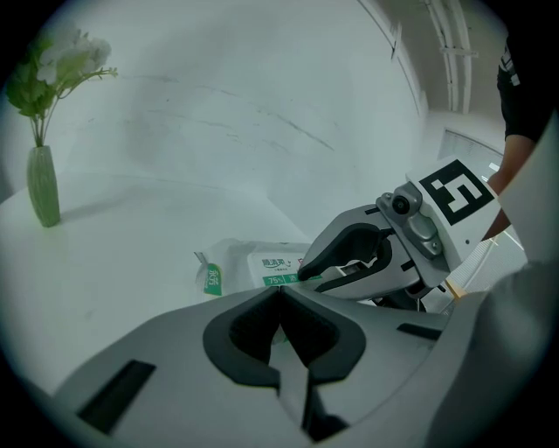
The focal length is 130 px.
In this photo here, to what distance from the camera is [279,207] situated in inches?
25.84

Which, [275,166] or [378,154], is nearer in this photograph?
[275,166]

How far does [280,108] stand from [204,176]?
38.2 centimetres

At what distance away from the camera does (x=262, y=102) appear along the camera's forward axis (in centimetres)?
37.3

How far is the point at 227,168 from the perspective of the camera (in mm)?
445

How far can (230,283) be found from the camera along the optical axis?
0.12 meters

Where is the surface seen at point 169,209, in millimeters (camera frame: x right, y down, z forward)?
(-244, -32, 240)

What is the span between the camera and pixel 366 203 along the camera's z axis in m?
1.10

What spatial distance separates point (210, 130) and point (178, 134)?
104 millimetres

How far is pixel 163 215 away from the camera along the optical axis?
215mm

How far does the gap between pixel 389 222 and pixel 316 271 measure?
8.9 centimetres

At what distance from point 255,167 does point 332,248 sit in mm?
471

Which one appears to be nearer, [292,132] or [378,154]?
[292,132]

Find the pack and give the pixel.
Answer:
[258,267]

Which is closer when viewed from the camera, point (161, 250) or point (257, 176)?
point (161, 250)

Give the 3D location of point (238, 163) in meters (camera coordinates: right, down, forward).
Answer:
(-0.157, -0.227, 0.454)

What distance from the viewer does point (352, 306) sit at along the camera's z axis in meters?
0.06

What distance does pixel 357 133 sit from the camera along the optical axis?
63.5 cm
